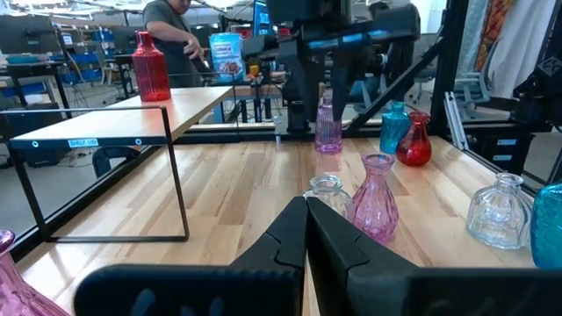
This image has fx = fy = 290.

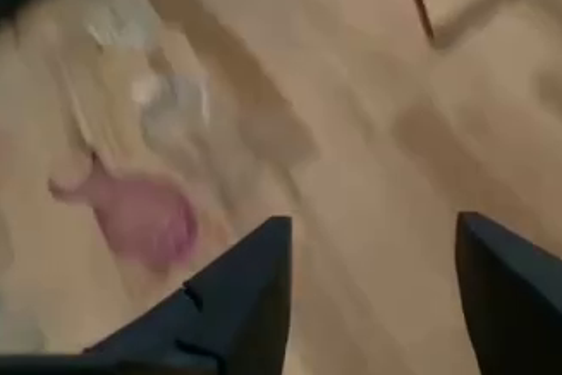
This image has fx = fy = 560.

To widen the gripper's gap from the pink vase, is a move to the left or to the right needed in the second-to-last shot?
Left

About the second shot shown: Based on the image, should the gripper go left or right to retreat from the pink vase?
Right

